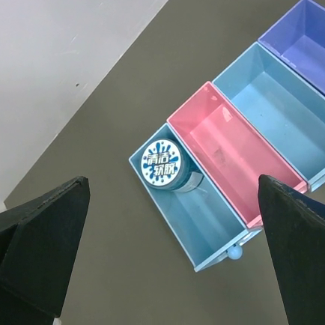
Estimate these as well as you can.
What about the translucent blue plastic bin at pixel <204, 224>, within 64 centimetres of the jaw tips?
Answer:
yes
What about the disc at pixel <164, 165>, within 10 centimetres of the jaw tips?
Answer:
no
